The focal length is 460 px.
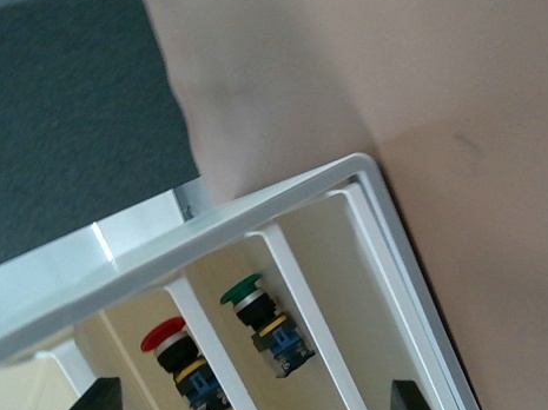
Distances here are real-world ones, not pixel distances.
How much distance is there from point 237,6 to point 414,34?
0.665ft

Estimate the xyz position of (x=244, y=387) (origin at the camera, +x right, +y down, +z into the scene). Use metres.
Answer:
(-0.018, 0.109, 0.267)

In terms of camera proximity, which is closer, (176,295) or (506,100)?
(506,100)

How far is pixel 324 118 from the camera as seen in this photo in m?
0.352

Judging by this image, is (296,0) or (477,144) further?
(296,0)

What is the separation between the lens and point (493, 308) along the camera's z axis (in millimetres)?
275

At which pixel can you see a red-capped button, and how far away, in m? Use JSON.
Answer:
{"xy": [172, 351], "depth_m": 0.314}

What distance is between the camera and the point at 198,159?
696 millimetres

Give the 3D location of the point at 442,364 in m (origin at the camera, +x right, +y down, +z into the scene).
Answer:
(0.123, 0.116, 0.323)

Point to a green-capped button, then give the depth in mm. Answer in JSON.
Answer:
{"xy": [258, 316], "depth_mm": 341}

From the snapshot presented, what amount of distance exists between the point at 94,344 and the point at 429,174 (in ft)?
0.735

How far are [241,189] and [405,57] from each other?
356mm

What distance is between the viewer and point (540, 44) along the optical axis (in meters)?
0.189

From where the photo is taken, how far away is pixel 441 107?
0.248m

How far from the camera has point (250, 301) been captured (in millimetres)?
344

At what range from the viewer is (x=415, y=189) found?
11.61 inches

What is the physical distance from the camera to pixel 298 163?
42.0cm

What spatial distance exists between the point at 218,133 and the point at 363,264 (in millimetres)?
298
